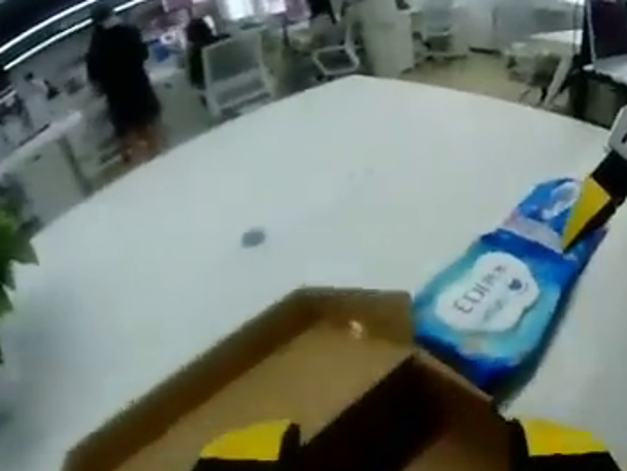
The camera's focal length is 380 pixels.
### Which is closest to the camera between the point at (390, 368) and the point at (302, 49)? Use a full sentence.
The point at (390, 368) and the point at (302, 49) differ in depth, and the closer of them is the point at (390, 368).

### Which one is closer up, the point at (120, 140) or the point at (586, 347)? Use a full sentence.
Comparing how far the point at (120, 140) and the point at (586, 347) are from the camera, the nearer is the point at (586, 347).

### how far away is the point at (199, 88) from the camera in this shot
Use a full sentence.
The depth at the point at (199, 88) is 2.56m.

